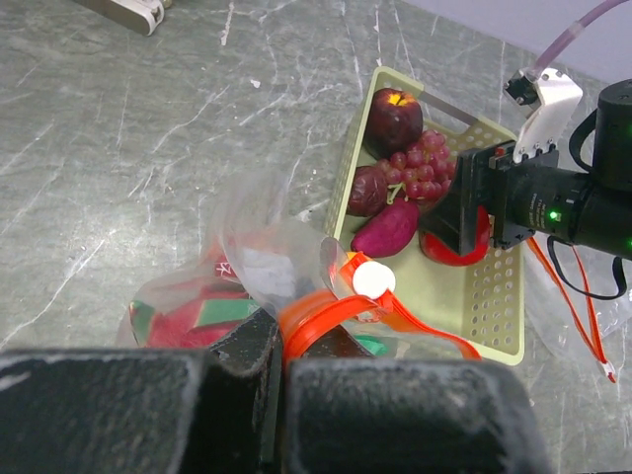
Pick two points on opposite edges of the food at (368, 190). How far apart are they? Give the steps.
Real size ≈ 5.5 cm
Edge pixels: (364, 215), (374, 166)
Size in the image = sqrt((374 - 364)^2 + (215 - 166)^2) = 50 px
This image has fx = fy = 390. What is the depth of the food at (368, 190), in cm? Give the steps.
Depth = focal length * real size / size in the image = 390 * 5.5 / 50 = 42.9 cm
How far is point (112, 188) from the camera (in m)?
0.368
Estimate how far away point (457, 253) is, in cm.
37.4
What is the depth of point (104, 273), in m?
0.339
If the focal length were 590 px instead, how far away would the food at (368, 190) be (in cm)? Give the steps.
Depth = focal length * real size / size in the image = 590 * 5.5 / 50 = 64.9 cm
